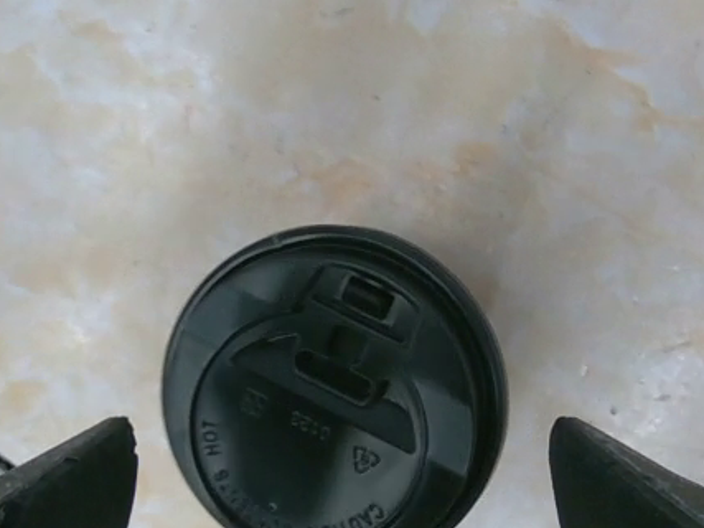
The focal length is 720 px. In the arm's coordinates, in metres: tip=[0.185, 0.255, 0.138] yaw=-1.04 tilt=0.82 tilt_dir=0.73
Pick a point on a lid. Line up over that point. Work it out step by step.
Lid: pixel (333, 380)
Going straight down, the gripper lands at: (361, 412)
Gap right in the image: about -0.006 m
Gap up in the image: about 0.007 m
Image right, in the arm's axes = (cos(yaw), sin(yaw)) = (cos(-1.04), sin(-1.04)) = (0.506, -0.862)
Image up, in the arm's axes = (-sin(yaw), cos(yaw)) = (0.862, 0.506)
Move = gap right * image right + gap up * image up = -0.006 * (0.506, -0.862) + 0.007 * (0.862, 0.506) = (0.003, 0.009) m
Goal = tip + move = (0.185, 0.255) + (0.003, 0.009) = (0.188, 0.264) m
Distance to move = sqrt(0.003^2 + 0.009^2) = 0.009 m
Lined up before the move (within 0.02 m)? 0.009 < 0.02, so yes
